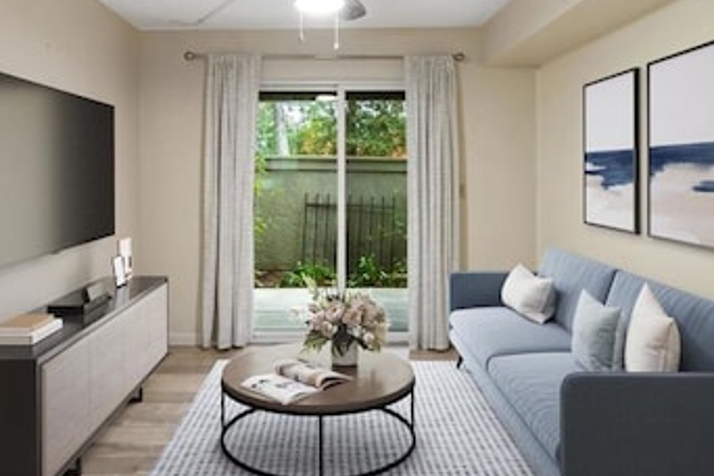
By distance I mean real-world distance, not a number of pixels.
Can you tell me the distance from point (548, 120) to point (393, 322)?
200 cm

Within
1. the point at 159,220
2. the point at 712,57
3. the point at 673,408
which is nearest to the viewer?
the point at 673,408

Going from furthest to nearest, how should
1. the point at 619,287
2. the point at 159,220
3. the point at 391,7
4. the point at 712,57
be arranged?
the point at 159,220 > the point at 391,7 > the point at 619,287 > the point at 712,57

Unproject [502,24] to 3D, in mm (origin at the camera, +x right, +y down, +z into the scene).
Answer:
(1015, -1514, 4161)

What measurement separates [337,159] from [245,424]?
7.54 feet

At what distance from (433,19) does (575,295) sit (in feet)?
7.28

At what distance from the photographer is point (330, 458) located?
2981 mm

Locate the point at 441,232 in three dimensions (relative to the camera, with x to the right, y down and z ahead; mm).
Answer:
(648, -58, 4718)

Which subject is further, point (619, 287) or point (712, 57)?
point (619, 287)

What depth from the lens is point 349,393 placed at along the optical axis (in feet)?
8.90

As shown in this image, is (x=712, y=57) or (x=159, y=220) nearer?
(x=712, y=57)

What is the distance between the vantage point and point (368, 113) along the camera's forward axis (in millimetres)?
4857

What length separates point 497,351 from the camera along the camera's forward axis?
3281 mm

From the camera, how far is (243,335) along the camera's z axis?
476 centimetres

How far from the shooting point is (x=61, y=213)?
316 cm

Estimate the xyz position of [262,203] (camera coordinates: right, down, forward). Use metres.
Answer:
(-0.77, -0.29, 4.84)

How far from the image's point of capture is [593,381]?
217 cm

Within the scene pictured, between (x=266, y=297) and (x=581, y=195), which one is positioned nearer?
(x=581, y=195)

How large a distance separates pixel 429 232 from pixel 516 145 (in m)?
0.99

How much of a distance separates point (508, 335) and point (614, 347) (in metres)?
0.77

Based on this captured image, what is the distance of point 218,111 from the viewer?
4581 millimetres

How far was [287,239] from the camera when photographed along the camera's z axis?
4910mm

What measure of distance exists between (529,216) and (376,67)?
168 cm
